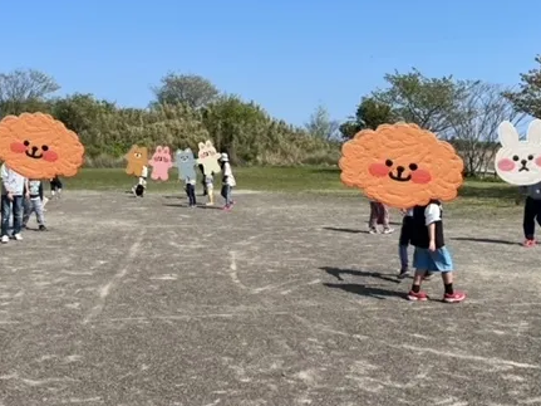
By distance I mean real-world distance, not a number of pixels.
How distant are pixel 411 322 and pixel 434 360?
1.21 m

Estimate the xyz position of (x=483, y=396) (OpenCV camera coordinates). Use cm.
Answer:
(154, 140, 486)

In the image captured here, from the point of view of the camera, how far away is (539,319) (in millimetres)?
6950

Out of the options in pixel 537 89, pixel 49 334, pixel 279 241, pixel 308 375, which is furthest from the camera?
pixel 537 89

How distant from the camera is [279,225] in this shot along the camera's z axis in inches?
608

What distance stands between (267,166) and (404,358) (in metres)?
45.3

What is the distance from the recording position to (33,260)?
34.4 ft

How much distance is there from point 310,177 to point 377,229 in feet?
77.6

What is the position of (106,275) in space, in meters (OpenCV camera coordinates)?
(-2.27, 1.01, 9.34)

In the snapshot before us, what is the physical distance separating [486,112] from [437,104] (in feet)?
10.2

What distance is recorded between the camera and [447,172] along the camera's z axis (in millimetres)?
7507

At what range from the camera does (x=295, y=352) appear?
19.3 feet

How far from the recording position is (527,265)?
33.5 ft

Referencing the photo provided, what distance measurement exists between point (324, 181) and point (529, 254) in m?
23.8

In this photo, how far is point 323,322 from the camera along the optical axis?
6.88 meters

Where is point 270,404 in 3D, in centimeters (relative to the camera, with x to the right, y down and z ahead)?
(0, 141, 474)

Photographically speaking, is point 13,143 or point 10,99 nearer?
point 13,143

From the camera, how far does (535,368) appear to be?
17.8ft

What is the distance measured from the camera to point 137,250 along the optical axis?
460 inches

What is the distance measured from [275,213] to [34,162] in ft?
29.5

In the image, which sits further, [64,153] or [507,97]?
[507,97]

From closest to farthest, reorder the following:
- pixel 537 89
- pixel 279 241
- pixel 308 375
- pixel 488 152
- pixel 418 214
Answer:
pixel 308 375
pixel 418 214
pixel 279 241
pixel 537 89
pixel 488 152

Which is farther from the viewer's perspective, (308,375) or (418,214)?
(418,214)
